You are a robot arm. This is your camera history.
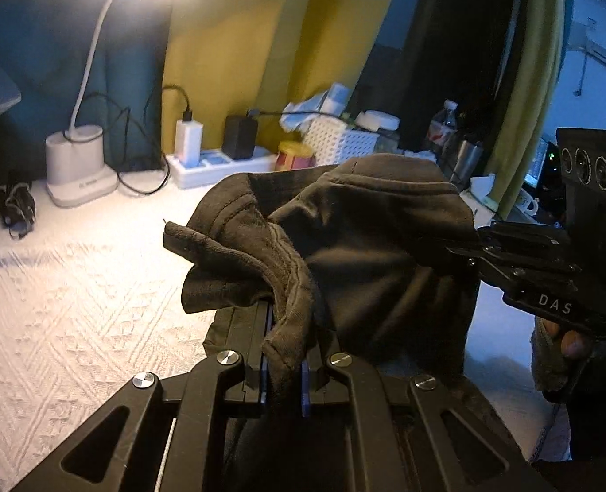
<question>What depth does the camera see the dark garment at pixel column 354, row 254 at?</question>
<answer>6.1 inches.</answer>
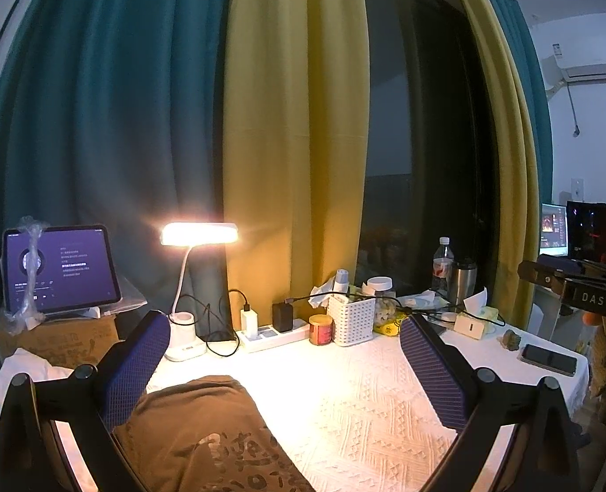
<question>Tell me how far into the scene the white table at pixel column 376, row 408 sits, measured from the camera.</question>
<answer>15.1 inches.</answer>
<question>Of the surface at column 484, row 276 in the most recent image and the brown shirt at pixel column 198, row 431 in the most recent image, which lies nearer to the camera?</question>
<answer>The brown shirt at pixel column 198, row 431 in the most recent image.</answer>
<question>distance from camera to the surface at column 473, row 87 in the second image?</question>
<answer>34.9 inches.</answer>
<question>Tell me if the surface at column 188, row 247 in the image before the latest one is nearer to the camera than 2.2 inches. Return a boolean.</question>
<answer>False</answer>
